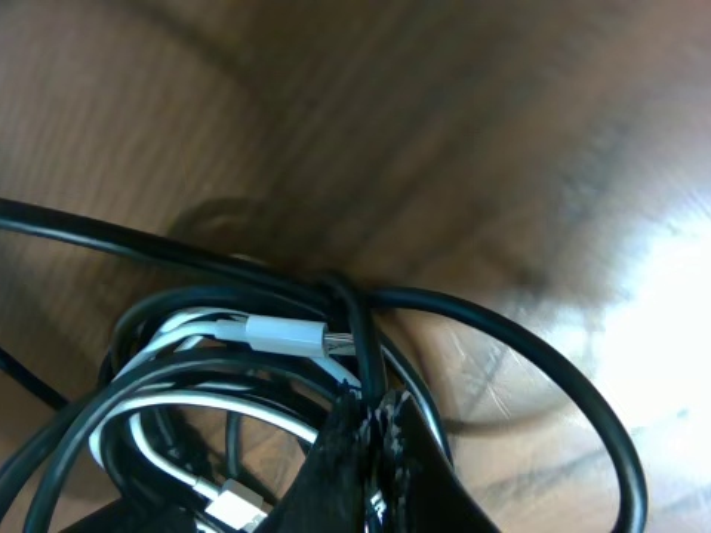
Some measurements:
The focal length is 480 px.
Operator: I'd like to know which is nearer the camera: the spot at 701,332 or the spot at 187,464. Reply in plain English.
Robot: In this photo, of the spot at 701,332 and the spot at 187,464, the one closer to the camera is the spot at 701,332.
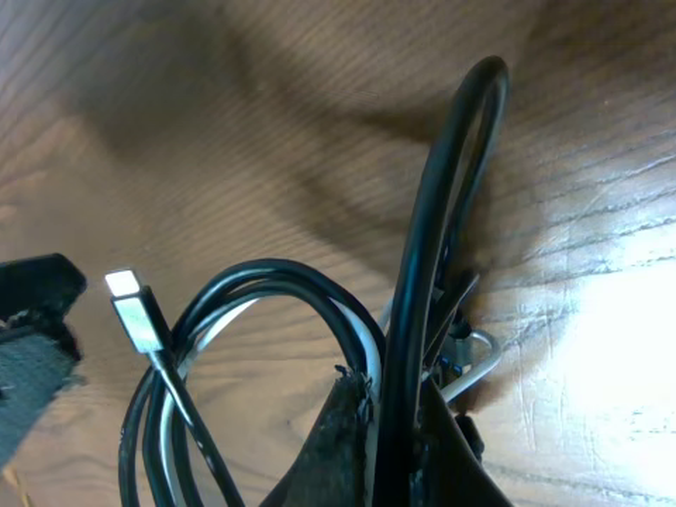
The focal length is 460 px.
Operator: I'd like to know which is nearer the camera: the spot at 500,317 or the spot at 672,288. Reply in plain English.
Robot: In this photo, of the spot at 500,317 and the spot at 672,288, the one closer to the camera is the spot at 672,288.
